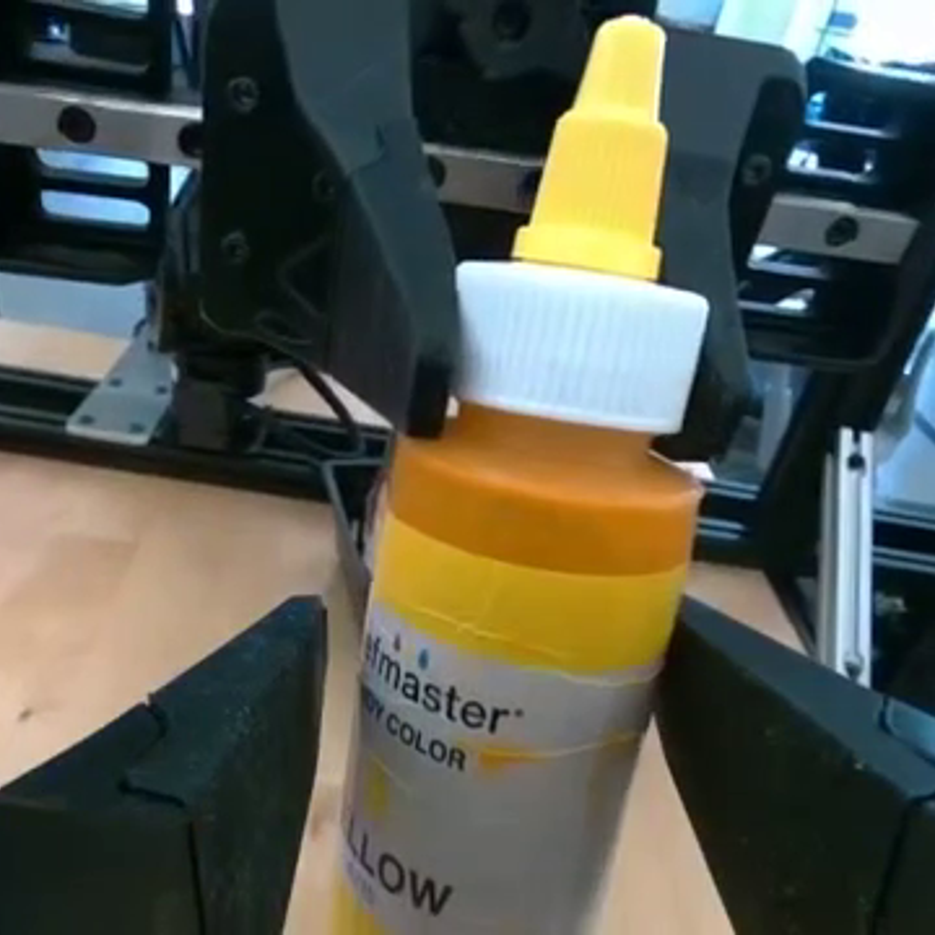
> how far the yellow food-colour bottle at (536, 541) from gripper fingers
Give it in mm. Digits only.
29
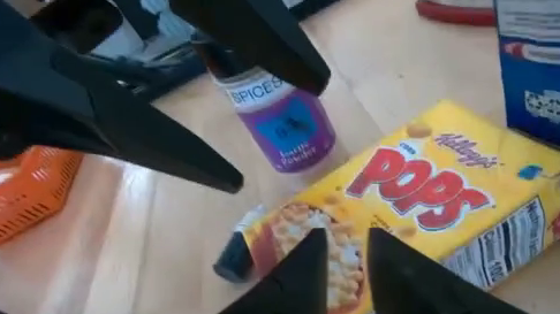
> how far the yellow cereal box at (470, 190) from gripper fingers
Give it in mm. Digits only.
63
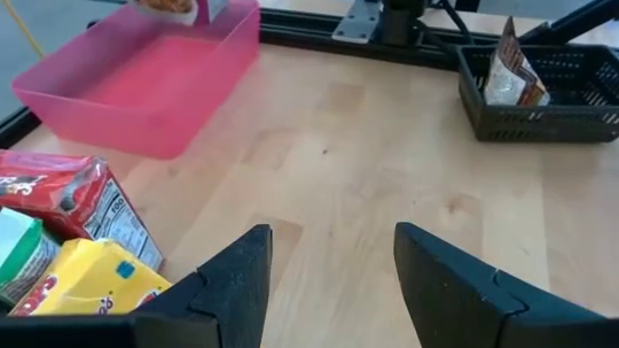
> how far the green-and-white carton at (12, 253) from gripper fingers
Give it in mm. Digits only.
149
